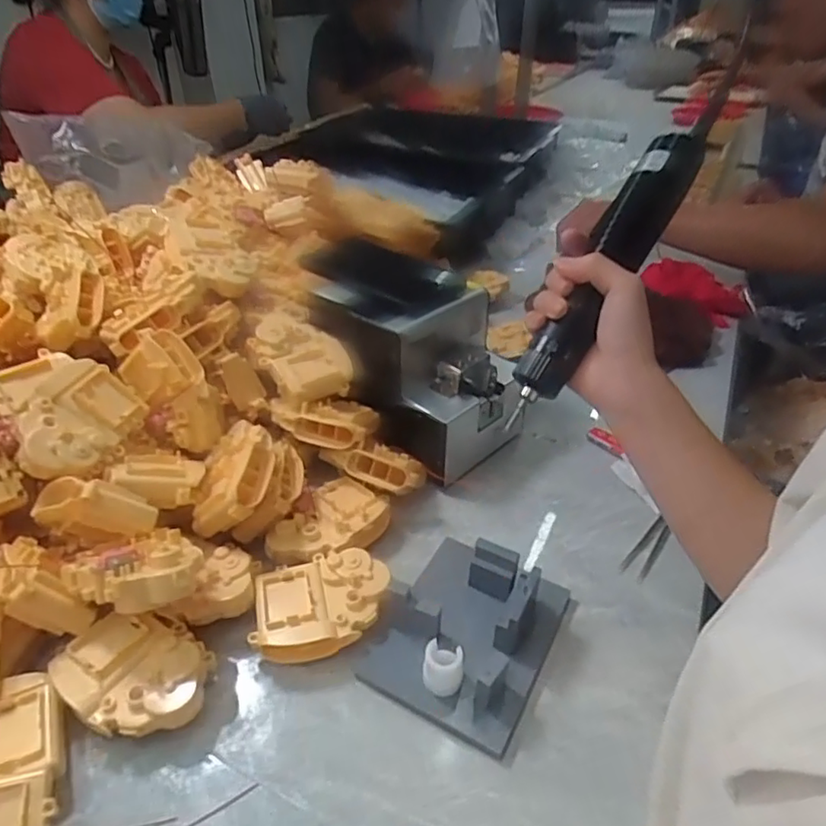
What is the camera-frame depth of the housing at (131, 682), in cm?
39.1
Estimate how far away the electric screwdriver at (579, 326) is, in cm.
39.6
